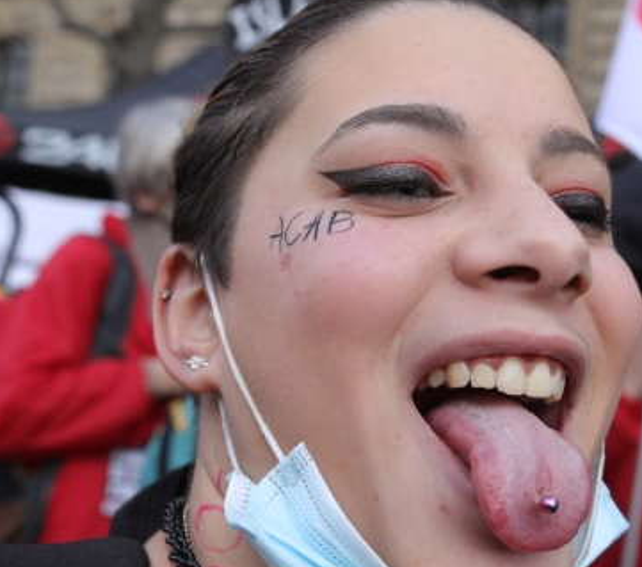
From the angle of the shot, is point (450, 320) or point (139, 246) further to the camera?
point (139, 246)

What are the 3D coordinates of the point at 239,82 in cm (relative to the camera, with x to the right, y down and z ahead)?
(-12, -28, 141)

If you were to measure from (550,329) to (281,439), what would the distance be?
1.09 ft

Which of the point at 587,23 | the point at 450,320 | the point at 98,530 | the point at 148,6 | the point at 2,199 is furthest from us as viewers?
the point at 587,23

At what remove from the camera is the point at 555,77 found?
1.36 meters

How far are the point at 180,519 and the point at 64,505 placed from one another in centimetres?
130

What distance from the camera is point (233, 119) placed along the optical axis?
1349 millimetres

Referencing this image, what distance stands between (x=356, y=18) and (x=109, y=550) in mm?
746

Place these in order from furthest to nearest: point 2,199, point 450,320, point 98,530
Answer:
point 2,199 → point 98,530 → point 450,320

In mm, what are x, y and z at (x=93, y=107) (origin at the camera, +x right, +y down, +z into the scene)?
(-1509, -1166, 6576)

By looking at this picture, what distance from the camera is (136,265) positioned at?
265cm

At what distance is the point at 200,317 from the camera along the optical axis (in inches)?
51.7

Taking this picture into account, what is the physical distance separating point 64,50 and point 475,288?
2058cm

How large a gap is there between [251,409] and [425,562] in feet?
0.90

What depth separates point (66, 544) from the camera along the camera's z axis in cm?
110

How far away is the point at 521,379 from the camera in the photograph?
3.72 ft

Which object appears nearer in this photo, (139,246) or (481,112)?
(481,112)

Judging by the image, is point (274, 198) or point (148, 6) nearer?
point (274, 198)

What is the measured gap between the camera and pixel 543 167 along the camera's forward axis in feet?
4.13

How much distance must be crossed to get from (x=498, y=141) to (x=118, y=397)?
59.7 inches

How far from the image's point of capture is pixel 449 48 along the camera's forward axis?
1269 mm

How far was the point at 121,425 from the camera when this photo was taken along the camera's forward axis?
245cm

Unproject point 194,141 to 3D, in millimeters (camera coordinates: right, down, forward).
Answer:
(-185, -207, 1455)
